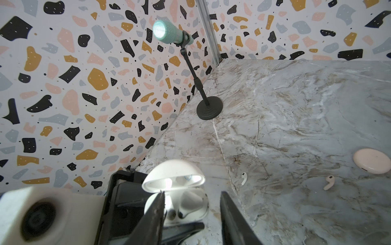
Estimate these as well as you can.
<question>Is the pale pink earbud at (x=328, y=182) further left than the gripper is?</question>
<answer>No.</answer>
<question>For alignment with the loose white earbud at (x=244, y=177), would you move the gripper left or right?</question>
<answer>Right.</answer>
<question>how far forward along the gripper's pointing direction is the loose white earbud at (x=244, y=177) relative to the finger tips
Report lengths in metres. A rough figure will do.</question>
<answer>0.21 m.</answer>
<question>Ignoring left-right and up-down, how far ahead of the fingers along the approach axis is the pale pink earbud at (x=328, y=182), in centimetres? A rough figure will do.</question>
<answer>15 cm.</answer>
